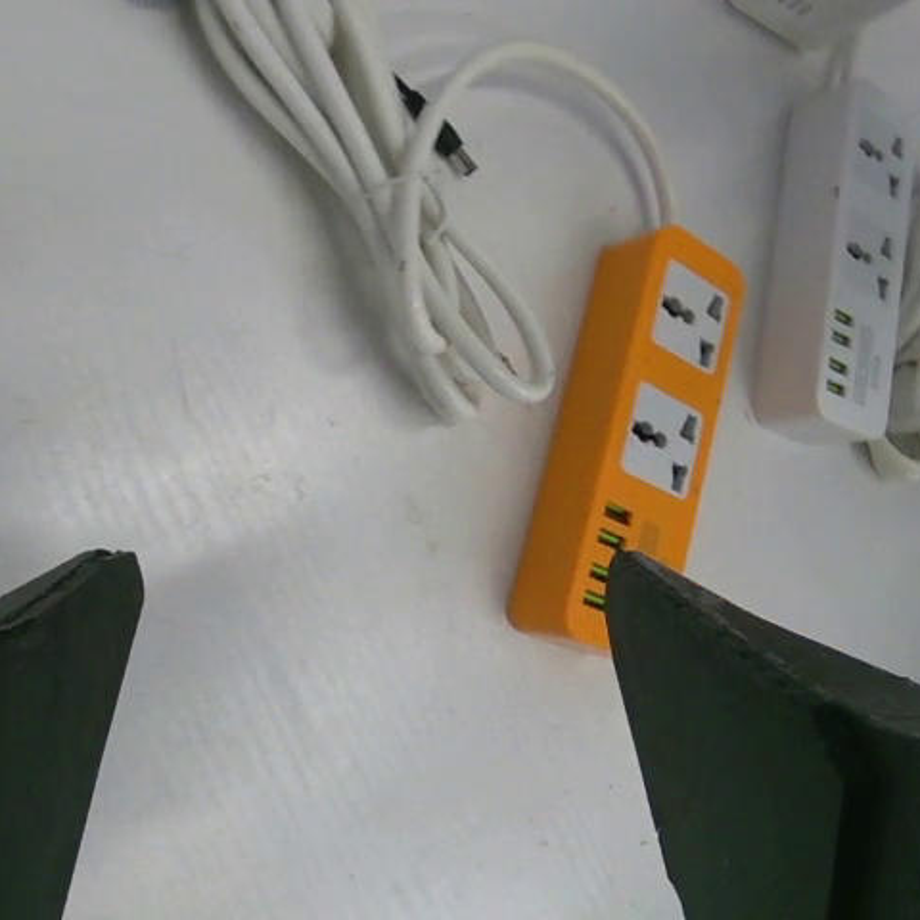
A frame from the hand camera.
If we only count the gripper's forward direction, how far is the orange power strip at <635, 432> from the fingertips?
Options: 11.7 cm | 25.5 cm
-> 11.7 cm
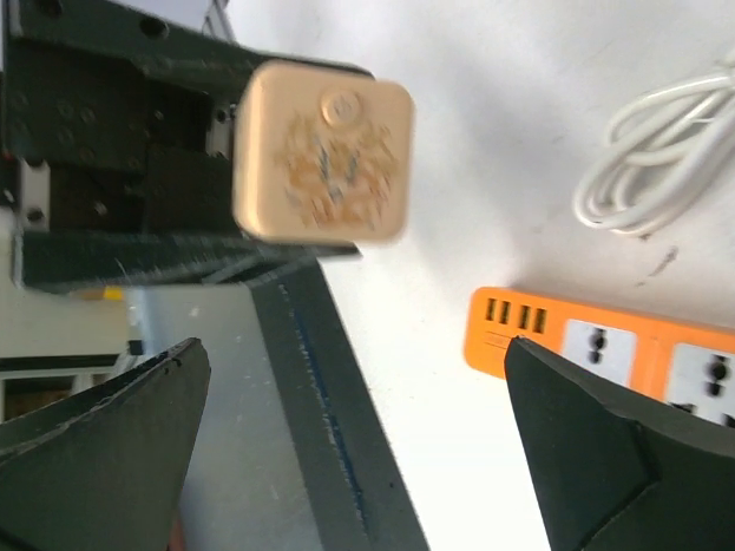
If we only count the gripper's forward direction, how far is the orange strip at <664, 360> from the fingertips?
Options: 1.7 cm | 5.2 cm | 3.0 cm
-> 3.0 cm
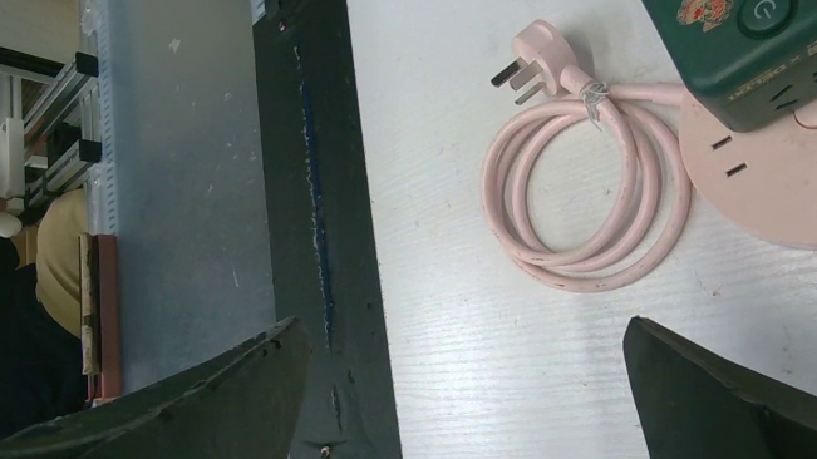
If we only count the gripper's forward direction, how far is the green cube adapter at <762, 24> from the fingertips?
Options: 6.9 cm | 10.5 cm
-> 6.9 cm
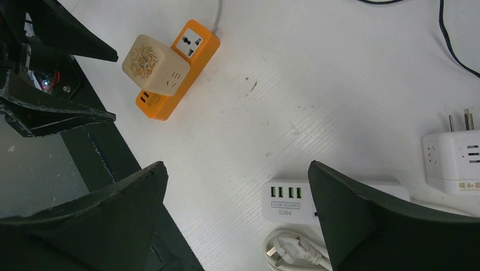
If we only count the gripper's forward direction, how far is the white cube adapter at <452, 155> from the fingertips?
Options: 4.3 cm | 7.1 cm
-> 4.3 cm
